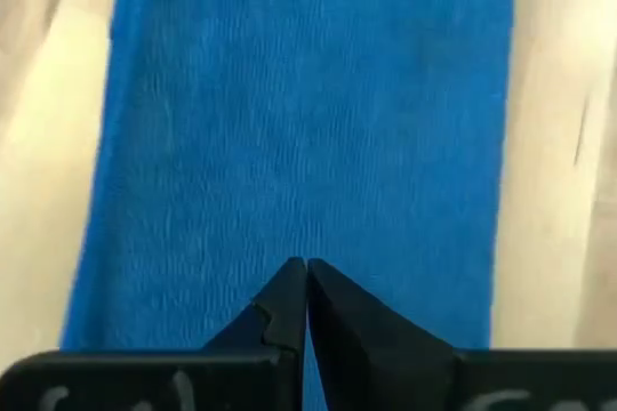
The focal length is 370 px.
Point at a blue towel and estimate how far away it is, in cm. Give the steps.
Position in the image: (304, 129)
Endpoints: (96, 174), (498, 174)
Size in pixels = 498 - 96 = 402 px
True size ≈ 14.6 cm
Distance from the camera = focal length × true size / size in pixels = 370 × 14.6 / 402 = 13.4 cm
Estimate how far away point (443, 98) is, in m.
0.142
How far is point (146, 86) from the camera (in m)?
0.123
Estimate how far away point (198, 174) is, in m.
0.124
